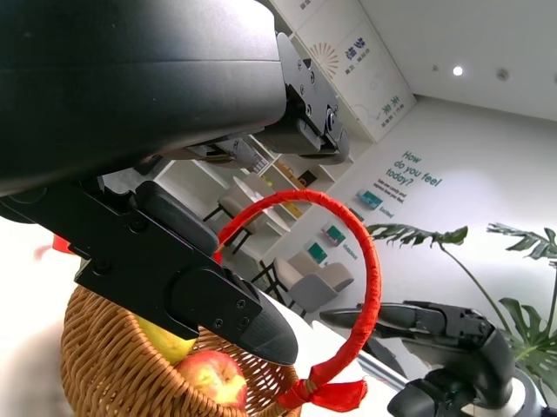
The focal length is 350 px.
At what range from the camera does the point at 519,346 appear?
1427 millimetres

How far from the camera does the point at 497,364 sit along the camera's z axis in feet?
0.844

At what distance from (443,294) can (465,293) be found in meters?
0.160

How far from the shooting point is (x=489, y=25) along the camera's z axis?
257.1 centimetres

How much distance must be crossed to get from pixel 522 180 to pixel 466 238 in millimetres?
649

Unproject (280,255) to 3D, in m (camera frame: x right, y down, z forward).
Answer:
(-0.030, 0.580, 4.231)

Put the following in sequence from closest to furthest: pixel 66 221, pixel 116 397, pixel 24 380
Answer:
pixel 66 221, pixel 116 397, pixel 24 380

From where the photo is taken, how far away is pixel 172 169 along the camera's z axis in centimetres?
387.9

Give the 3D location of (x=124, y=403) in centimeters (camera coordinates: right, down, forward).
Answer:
(-8.0, 9.9, 17.3)

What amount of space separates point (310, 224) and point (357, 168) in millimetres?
895

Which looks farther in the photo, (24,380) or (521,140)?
(521,140)

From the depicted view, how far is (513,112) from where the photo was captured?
3.108m

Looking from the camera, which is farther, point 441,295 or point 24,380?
point 441,295

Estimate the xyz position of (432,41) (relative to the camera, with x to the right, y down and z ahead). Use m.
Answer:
(1.386, -1.562, 3.183)

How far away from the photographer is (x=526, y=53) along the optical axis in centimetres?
252.0

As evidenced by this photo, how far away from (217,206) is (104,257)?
13.675 ft

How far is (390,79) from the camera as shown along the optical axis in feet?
13.088

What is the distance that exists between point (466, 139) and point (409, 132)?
70.0 centimetres

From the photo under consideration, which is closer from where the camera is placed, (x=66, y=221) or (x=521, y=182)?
(x=66, y=221)

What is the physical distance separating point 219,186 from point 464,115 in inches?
109.34

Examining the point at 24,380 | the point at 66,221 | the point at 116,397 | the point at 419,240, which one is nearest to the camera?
the point at 66,221

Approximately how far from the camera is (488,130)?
3.247 meters

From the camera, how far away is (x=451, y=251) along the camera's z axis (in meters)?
2.861
